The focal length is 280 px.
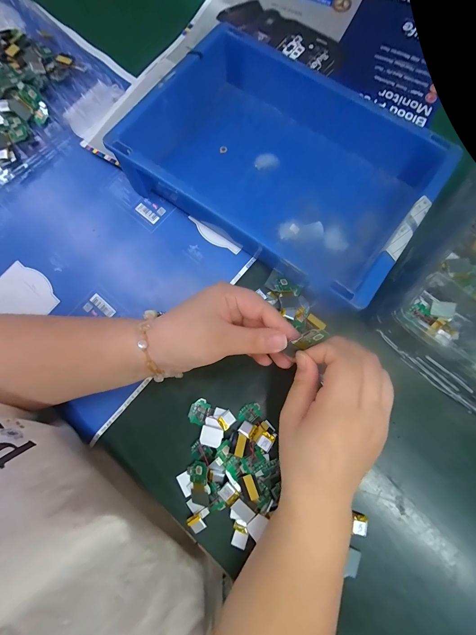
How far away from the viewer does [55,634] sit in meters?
0.15

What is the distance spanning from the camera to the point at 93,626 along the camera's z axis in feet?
0.53

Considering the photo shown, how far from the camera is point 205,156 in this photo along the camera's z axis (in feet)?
1.10

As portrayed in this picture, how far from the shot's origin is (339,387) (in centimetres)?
19.4

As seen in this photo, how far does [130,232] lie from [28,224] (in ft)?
0.42

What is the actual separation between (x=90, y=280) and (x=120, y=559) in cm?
26.9

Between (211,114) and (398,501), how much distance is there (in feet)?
1.56

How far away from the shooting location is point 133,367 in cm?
24.9

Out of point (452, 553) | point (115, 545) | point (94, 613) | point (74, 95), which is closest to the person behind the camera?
point (94, 613)

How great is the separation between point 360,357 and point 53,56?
0.53m

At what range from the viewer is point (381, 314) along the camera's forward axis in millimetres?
272

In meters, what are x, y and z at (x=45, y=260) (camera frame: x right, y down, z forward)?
(-0.226, -0.068, 0.332)

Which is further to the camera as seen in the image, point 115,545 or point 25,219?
point 25,219

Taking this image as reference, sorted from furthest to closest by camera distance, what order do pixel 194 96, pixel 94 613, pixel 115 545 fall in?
pixel 194 96, pixel 115 545, pixel 94 613

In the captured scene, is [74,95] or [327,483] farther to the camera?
[74,95]

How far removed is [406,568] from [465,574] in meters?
0.05

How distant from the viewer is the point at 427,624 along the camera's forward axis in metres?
0.26

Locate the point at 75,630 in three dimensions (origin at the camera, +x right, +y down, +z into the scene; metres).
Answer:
(-0.090, 0.173, 0.156)

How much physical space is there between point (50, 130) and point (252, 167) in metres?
0.27

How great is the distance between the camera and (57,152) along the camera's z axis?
361 millimetres

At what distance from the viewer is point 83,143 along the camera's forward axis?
35.2 cm

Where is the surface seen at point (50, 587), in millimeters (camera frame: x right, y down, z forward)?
(-112, 161, 168)

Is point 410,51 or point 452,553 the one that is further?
point 410,51
